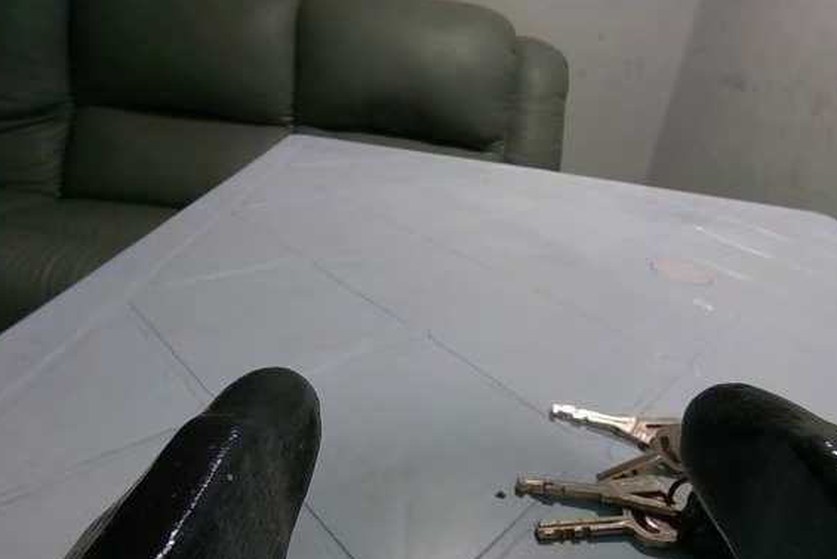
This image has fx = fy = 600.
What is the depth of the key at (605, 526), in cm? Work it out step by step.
Actual size: about 4.6 cm
Endpoints: (538, 524), (674, 529)
Size in the image = sqrt((674 - 538)^2 + (529 - 524)^2) = 136 px
Depth = focal length * actual size / size in the image = 600 * 4.6 / 136 = 20.3 cm
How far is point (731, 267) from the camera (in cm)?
53.1
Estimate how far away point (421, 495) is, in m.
0.20
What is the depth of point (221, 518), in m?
0.07
